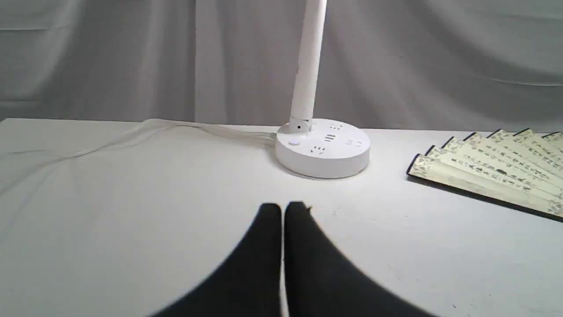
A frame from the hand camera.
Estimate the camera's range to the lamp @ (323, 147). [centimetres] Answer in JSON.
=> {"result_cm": 57.2}
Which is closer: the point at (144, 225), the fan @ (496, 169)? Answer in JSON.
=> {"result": "point at (144, 225)"}
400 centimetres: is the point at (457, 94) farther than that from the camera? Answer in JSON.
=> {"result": false}
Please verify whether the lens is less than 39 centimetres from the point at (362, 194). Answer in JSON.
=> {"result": false}
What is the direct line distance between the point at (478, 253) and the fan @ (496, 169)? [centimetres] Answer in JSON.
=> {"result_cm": 21.0}
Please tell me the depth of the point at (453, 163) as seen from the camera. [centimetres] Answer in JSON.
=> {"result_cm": 60.0}
